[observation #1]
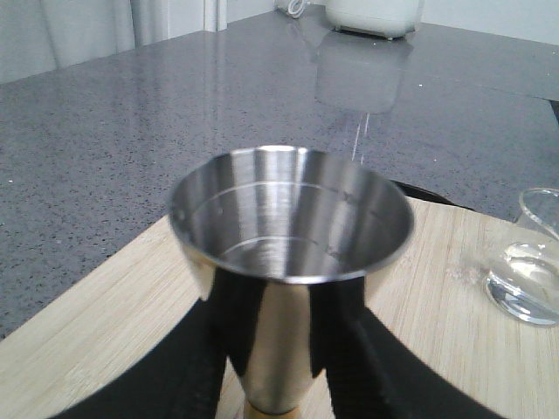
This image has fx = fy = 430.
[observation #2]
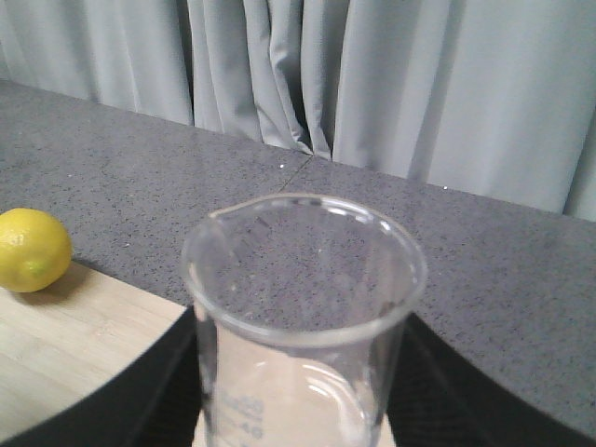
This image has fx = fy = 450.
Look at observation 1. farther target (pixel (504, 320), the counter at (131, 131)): the counter at (131, 131)
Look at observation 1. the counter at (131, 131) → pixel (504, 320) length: 0.354 metres
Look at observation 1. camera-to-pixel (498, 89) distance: 0.704 metres
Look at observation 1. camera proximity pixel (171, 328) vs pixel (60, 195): pixel (171, 328)
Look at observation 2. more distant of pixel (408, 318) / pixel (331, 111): pixel (331, 111)
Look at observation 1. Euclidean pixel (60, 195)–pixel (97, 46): 0.383 metres
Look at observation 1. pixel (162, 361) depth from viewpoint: 0.076 metres
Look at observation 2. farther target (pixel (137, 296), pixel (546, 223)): pixel (546, 223)
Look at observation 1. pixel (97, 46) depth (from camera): 0.623 metres
